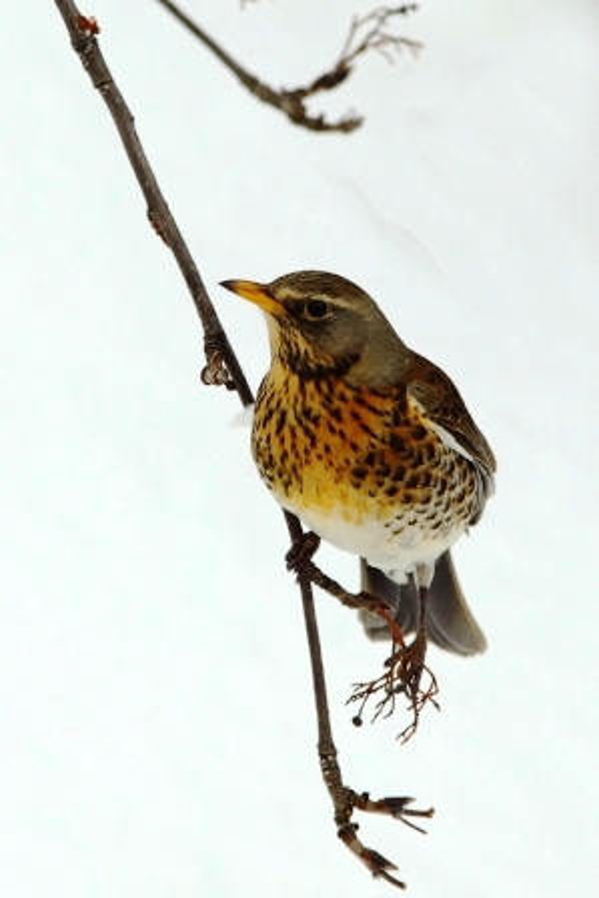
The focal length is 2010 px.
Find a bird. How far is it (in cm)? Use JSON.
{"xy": [369, 452], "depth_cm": 69.3}
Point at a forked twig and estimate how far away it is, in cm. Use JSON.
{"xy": [399, 658], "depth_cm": 67.6}
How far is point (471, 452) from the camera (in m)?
0.74
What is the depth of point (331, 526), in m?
0.70
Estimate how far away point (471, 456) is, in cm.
73.9
